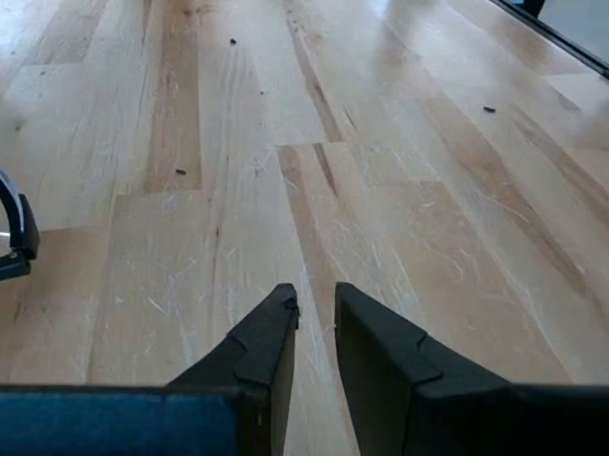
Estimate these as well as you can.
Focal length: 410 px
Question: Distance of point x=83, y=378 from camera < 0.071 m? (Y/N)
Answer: N

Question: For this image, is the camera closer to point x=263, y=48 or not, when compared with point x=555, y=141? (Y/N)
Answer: N

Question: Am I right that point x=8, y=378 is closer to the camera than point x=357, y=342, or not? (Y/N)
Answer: N

